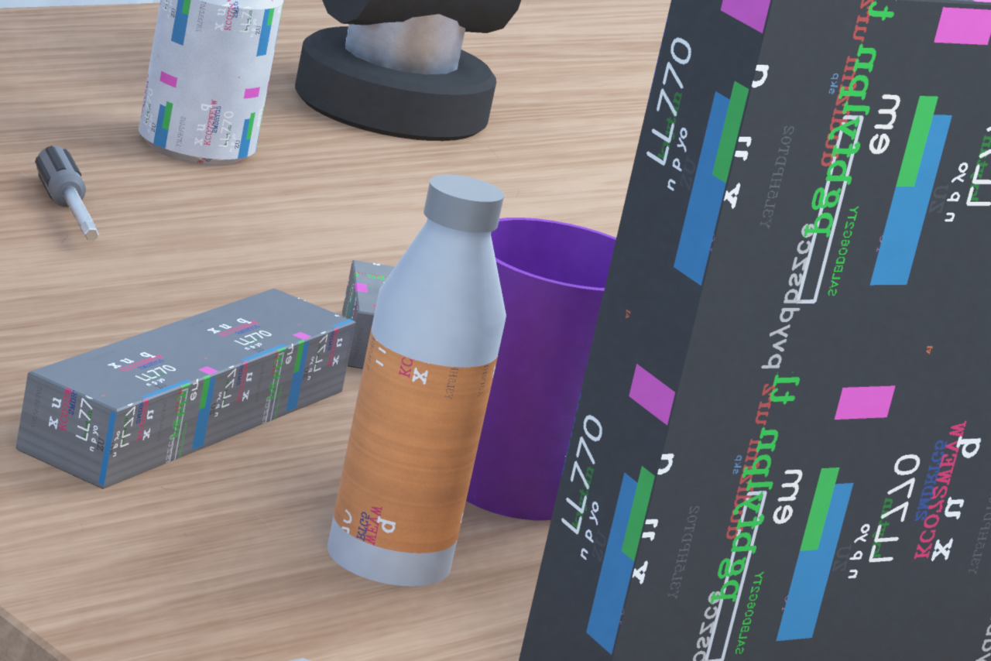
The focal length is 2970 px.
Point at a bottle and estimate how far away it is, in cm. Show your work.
Pixel: (423, 393)
Opposite edges: (383, 582), (469, 177)
Size in pixels = √((469 - 383)² + (582 - 177)²) = 414 px
Actual size ≈ 16.8 cm
Depth = focal length × actual size / size in pixels = 2970 × 16.8 / 414 = 120.5 cm
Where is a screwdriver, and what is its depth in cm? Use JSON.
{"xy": [65, 185], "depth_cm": 153.7}
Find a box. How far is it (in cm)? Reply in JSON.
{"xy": [183, 386], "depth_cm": 125.8}
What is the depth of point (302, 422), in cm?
134.1
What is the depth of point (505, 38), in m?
2.06
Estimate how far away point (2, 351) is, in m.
1.35
